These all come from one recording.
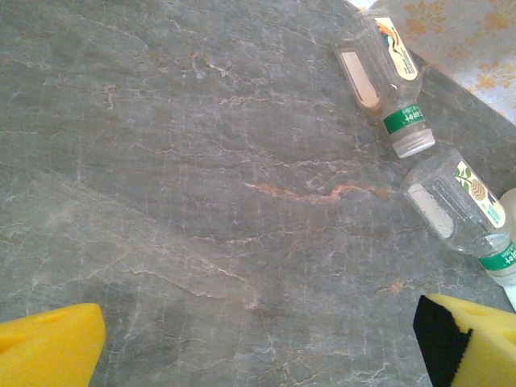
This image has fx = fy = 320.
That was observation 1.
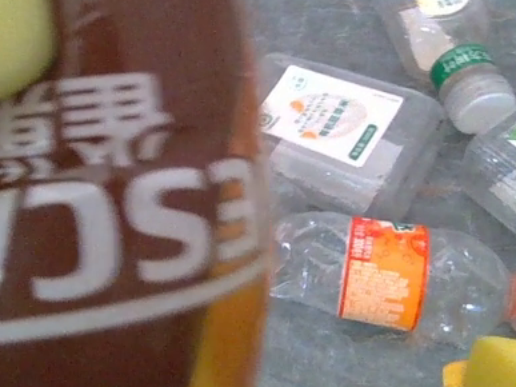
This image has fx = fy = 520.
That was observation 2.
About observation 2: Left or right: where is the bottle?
right

